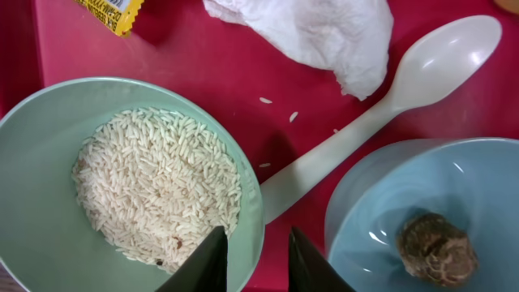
If the end effector wanted to touch the pale green bowl at (58, 256), how should it shift along each of its own axes?
[A] right by 0.102 meters; up by 0.037 meters; forward by 0.024 meters [B] left by 0.102 meters; down by 0.037 meters; forward by 0.024 meters [C] left by 0.102 meters; up by 0.037 meters; forward by 0.024 meters [D] right by 0.102 meters; down by 0.037 meters; forward by 0.024 meters
B
Give the straight-line distance between the yellow wrapper and the tool tip.
[A] 0.227 meters [B] 0.115 meters [C] 0.058 meters
B
In the picture from the camera on the wrist, what's the up/down difference between the white spoon and the gripper's direction line?
[A] up by 0.058 meters [B] down by 0.058 meters
A
What distance is the light-blue bowl at (451, 178) from the camera at?
[A] 0.254 meters [B] 0.152 meters
B
If the jaws kept going straight ahead, would they pass within 0.05 meters of the light-blue bowl at (451, 178)?
[A] Yes [B] No
B
